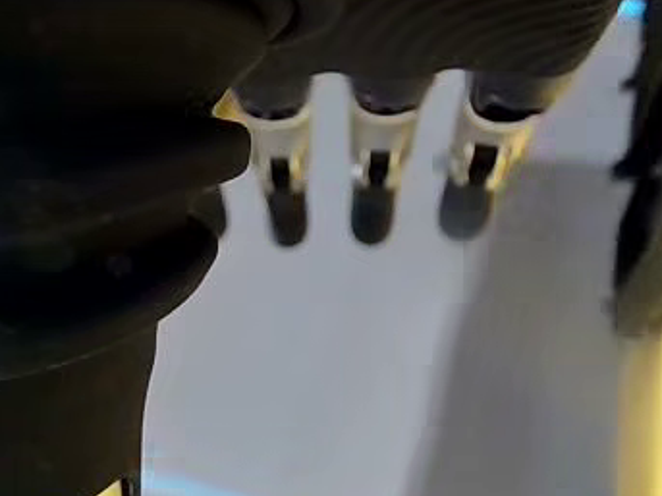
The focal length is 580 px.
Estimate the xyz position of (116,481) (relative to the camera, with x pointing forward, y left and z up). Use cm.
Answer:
(7.2, 2.8, -3.1)

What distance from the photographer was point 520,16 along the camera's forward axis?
0.245 feet

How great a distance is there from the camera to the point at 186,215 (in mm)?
80

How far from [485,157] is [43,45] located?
0.413 ft

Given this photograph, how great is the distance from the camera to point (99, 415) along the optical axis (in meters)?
0.065

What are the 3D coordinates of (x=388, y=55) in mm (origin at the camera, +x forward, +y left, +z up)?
(84, -8, 27)

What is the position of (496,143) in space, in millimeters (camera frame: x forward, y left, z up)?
(149, -41, 25)

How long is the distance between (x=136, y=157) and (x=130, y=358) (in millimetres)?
24

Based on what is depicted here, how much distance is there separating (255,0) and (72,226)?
29 millimetres

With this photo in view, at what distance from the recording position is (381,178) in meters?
0.178

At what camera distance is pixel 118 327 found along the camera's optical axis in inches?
2.32

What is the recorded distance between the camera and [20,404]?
0.060 meters

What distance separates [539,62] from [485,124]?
0.051 metres

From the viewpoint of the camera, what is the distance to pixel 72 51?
0.160 feet

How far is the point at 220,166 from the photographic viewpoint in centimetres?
6.8

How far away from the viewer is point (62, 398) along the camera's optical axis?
0.061 m
